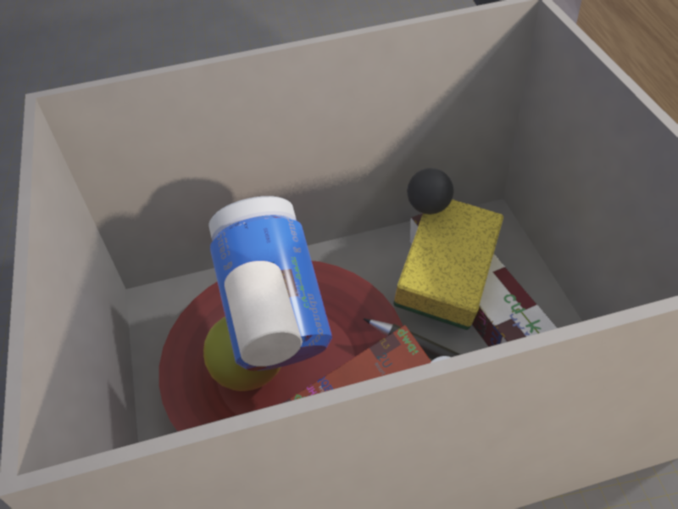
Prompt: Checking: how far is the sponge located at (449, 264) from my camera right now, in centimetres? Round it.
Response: About 56 centimeters.

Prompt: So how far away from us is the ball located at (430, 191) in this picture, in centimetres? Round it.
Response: About 55 centimeters.

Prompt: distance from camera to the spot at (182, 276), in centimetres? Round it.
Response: About 64 centimeters.

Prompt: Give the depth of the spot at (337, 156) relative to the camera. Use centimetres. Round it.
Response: About 58 centimeters.

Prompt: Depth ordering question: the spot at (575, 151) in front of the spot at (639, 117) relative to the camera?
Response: No.

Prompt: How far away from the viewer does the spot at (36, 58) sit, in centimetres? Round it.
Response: About 92 centimeters.

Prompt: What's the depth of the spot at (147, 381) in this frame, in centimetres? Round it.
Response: About 56 centimeters.

